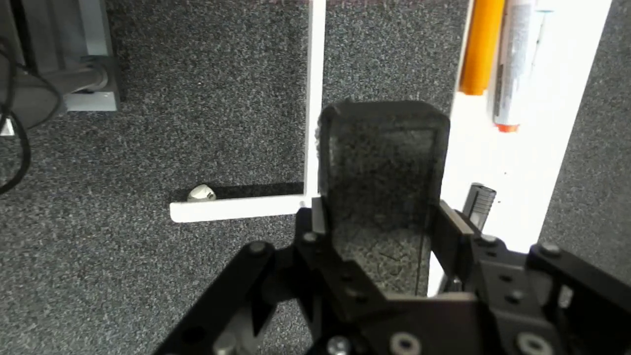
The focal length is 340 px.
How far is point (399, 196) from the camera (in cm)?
15.1
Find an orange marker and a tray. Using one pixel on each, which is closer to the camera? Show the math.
Orange marker: at (481, 49), depth ≈ 21.7 cm
Tray: at (522, 197), depth ≈ 26.6 cm
Comparison: 21.7 < 26.6
Answer: orange marker
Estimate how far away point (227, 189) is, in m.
1.030
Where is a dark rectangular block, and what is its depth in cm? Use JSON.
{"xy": [385, 153], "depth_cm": 14.5}
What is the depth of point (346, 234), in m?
0.155
